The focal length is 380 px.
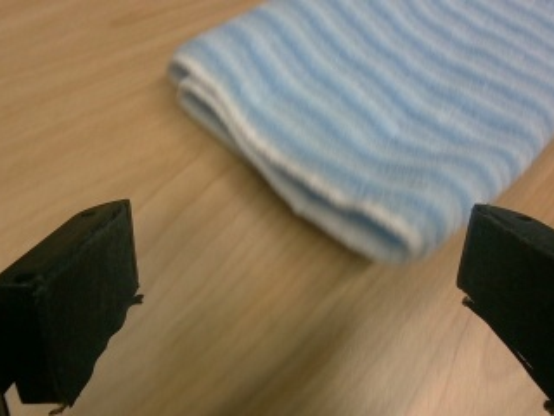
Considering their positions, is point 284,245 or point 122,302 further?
point 284,245

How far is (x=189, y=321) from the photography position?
127 mm

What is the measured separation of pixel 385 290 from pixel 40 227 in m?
0.130

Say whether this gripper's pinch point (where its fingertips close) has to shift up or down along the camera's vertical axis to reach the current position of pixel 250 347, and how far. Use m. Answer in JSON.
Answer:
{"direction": "down", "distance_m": 0.039}

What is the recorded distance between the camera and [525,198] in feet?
0.562

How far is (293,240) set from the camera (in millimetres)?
146

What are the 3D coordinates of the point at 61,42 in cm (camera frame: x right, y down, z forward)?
(-10.6, -8.2, 18.0)

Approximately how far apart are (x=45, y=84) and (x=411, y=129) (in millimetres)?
167

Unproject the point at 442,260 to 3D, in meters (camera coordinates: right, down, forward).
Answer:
(0.065, 0.021, 0.151)

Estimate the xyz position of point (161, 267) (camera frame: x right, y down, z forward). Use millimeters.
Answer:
(-42, 22, 134)

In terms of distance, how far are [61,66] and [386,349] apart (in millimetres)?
186

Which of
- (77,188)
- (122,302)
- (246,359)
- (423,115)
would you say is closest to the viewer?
(122,302)

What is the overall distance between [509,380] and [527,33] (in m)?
0.200

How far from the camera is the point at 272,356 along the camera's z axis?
0.409ft

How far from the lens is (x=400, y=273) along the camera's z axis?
145 millimetres

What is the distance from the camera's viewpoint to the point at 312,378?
12.3 centimetres

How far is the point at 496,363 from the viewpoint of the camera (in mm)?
133

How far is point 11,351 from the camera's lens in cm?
6.0

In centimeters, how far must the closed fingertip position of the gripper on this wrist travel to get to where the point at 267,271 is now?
3.1

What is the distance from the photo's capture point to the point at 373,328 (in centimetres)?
13.4

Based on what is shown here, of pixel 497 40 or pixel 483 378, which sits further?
pixel 497 40

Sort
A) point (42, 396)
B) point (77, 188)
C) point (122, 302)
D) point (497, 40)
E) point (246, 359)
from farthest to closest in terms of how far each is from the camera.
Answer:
point (497, 40) → point (77, 188) → point (246, 359) → point (122, 302) → point (42, 396)

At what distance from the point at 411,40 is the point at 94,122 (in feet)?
0.535

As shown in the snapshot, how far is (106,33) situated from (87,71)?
2.8cm

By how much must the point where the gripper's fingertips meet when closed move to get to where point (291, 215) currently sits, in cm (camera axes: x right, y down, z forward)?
(0.0, -0.4, 3.7)

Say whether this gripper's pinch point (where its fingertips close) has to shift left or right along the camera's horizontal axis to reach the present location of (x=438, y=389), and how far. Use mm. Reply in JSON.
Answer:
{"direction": "right", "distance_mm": 49}

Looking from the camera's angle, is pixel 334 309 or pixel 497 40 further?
pixel 497 40
